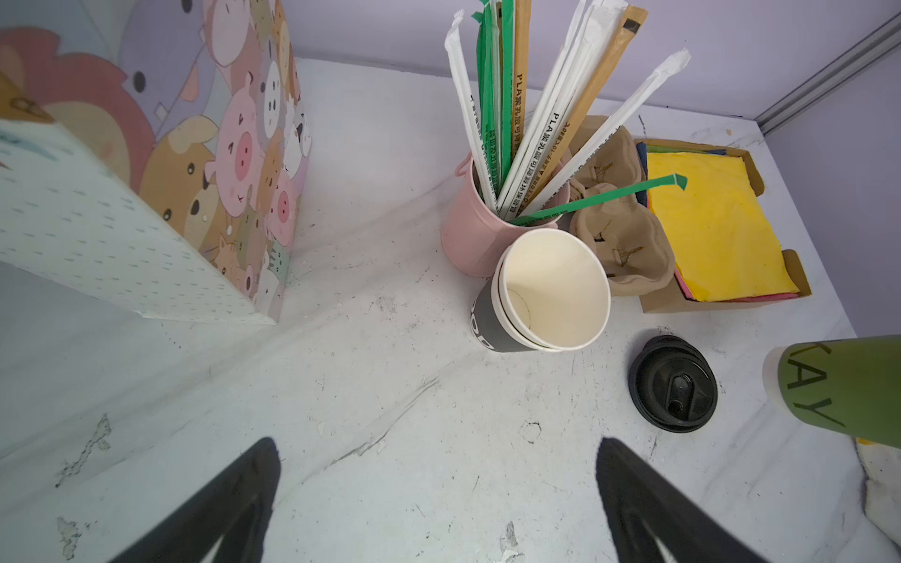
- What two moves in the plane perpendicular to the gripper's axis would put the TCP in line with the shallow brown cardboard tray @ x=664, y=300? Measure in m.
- It's 0.26 meters to the right and 0.10 meters down.
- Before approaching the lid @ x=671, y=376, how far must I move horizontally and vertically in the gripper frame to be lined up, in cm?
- The in-plane displacement from the gripper axis to the lid @ x=671, y=376 amounts to 25 centimeters to the right and 16 centimeters down.
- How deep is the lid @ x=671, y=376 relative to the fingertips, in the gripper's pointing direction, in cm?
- About 20 centimeters along the axis.
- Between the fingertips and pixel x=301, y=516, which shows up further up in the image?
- In the image, the fingertips appear further up.
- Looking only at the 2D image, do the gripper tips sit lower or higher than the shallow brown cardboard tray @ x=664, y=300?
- The gripper tips are lower in the 2D image.
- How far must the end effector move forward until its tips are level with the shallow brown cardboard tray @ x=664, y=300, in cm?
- Something like 26 centimeters.
